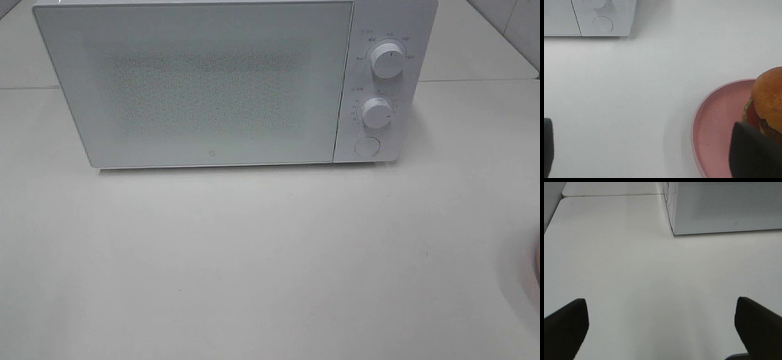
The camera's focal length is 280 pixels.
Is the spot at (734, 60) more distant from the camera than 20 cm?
yes

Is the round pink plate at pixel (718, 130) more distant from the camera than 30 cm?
yes

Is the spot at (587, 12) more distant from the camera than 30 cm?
yes

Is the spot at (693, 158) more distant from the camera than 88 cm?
no

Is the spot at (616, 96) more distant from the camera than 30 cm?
yes

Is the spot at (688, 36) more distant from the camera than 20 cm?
yes

